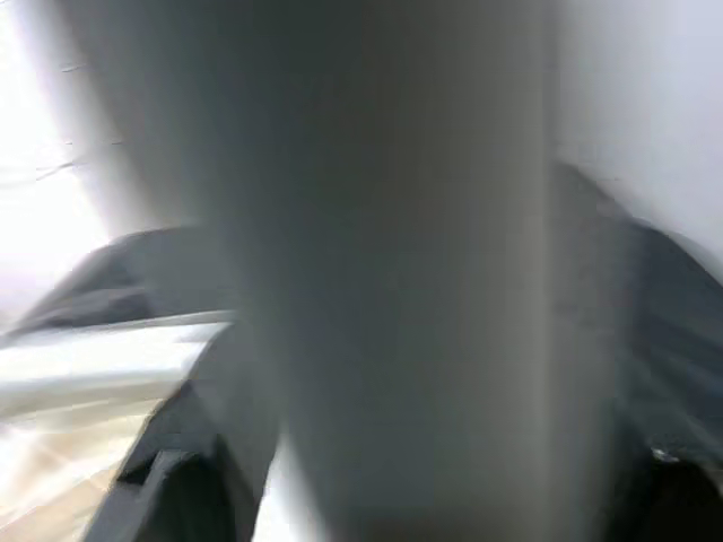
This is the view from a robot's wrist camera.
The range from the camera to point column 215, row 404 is 7cm.
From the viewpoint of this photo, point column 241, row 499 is 7cm away.
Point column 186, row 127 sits 7cm from the camera.
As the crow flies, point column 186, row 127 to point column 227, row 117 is 1cm.
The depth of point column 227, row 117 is 6cm.
